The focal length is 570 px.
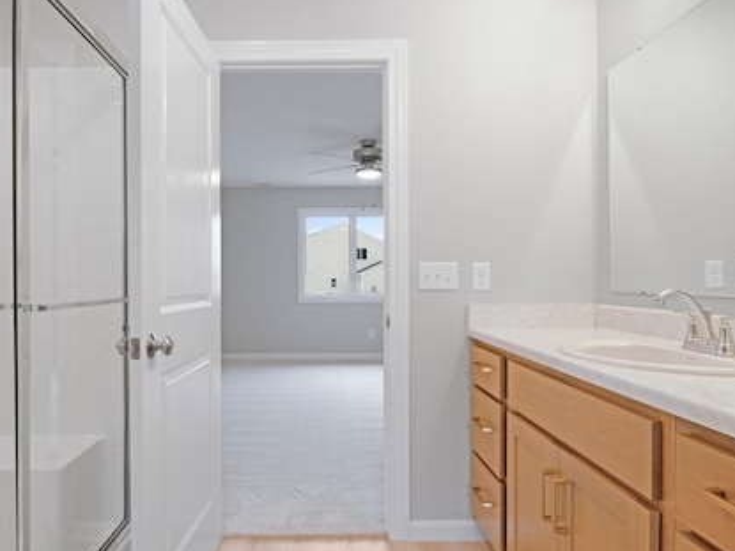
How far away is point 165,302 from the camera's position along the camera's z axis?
5.23 ft

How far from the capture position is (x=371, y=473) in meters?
3.09

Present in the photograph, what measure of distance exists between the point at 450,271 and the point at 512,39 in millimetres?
988

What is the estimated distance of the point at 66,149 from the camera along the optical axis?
2.17 meters

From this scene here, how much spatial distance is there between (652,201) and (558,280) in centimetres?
48

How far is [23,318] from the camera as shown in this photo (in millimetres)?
1642

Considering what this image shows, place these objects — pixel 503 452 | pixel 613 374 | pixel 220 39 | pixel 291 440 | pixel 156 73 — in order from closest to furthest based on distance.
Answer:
1. pixel 613 374
2. pixel 156 73
3. pixel 503 452
4. pixel 220 39
5. pixel 291 440

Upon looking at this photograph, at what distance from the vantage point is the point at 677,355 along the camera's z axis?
66.7 inches

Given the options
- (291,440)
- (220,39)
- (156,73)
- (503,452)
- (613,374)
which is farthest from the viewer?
(291,440)

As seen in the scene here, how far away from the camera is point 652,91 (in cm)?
210

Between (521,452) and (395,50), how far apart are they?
1.61 metres

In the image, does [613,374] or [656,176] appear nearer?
[613,374]

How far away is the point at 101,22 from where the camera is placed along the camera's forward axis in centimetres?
228

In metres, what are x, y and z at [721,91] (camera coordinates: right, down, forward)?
(1.05, -0.55, 1.78)

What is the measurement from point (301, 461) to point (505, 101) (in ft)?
7.29

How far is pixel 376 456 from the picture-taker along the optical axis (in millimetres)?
3418

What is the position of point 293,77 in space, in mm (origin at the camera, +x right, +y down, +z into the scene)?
(-512, -1338, 3809)

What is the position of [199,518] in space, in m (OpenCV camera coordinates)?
(-0.58, 0.83, 1.89)

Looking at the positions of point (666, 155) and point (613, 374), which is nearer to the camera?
point (613, 374)

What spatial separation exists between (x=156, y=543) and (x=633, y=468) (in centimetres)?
117

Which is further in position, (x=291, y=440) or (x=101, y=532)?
(x=291, y=440)

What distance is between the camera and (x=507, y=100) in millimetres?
2397

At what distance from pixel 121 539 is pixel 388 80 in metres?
2.10
